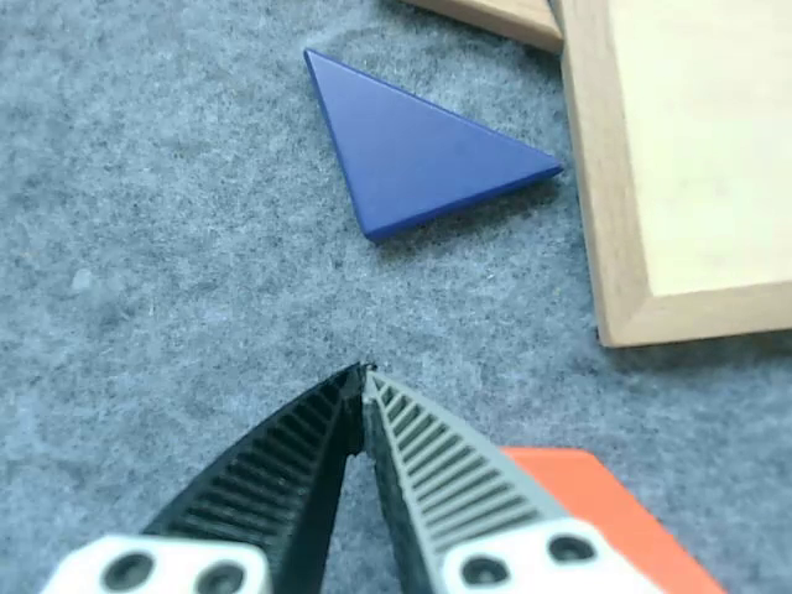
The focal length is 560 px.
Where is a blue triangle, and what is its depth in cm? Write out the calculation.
Pixel: (421, 154)
Opposite edges: (375, 240), (435, 105)
Size in the image = √((435 - 375)² + (240 - 105)²) = 148 px
Physical size ≈ 3.3 cm
Distance from the camera = focal length × physical size / size in the image = 560 × 3.3 / 148 = 12.5 cm
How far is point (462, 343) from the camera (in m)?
0.13
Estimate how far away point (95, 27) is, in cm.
14.6
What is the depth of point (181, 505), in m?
0.08
